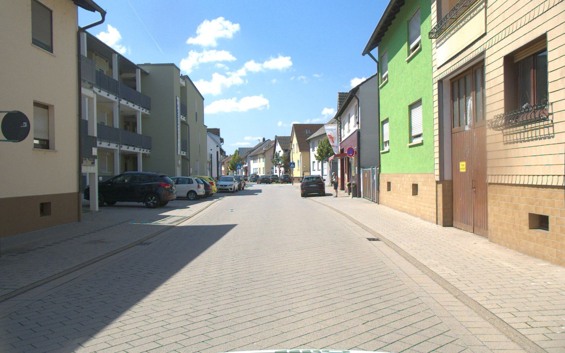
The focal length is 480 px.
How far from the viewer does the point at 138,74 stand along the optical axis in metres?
36.7

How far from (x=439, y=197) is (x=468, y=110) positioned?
2.62 m

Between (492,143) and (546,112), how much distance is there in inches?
71.2

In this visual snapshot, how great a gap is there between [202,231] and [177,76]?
2898 centimetres

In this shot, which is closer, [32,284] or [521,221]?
[32,284]

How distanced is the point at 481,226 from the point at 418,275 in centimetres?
487

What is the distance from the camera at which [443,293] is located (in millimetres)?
6283

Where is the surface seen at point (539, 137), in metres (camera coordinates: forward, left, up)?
(7.98, -4.24, 0.58)

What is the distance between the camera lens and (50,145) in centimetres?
1471

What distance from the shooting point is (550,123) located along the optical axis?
760cm

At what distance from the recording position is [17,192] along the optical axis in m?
12.7

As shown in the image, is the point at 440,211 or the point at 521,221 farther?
the point at 440,211

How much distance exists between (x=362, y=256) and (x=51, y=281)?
5471 millimetres

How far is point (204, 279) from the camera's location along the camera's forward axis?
7.29 m

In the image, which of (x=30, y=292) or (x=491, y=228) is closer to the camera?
(x=30, y=292)

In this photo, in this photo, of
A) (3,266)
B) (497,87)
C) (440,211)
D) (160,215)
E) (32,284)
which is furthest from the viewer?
(160,215)

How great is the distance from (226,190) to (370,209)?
24698 mm

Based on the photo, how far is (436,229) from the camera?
507 inches

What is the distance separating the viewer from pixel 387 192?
21.0 m

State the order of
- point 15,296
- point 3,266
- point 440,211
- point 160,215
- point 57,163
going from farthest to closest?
point 160,215 → point 57,163 → point 440,211 → point 3,266 → point 15,296

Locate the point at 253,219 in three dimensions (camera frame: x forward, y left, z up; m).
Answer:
(17.21, 1.23, -1.58)

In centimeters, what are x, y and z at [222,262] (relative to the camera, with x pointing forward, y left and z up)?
(865, 118, -155)

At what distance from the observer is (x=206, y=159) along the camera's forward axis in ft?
174
